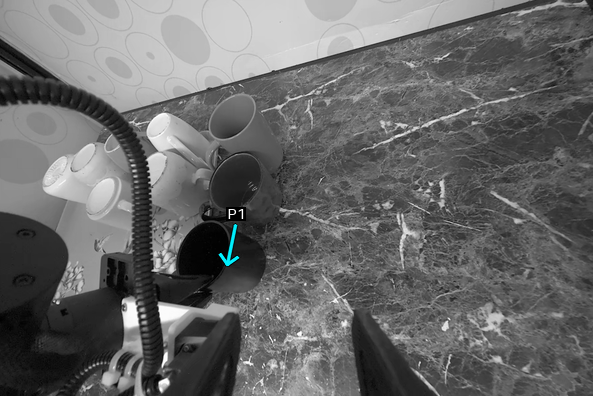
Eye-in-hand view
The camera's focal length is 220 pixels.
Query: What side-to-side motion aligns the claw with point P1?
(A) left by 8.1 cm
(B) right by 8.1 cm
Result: A
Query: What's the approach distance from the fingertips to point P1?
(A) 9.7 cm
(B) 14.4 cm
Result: B
